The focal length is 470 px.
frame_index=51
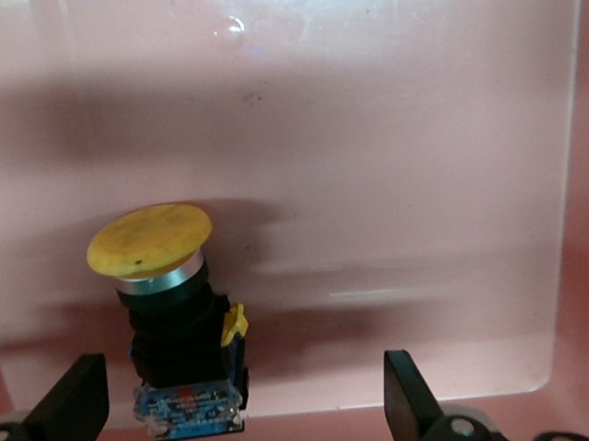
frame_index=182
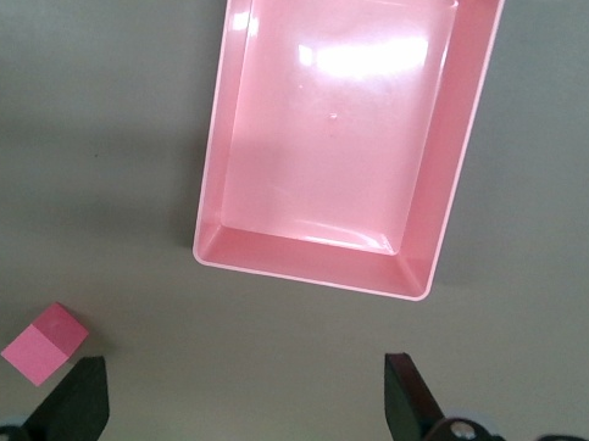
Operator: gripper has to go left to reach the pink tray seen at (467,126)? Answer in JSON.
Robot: {"answer": false}
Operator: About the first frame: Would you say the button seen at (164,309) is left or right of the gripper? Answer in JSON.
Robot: {"answer": "left"}
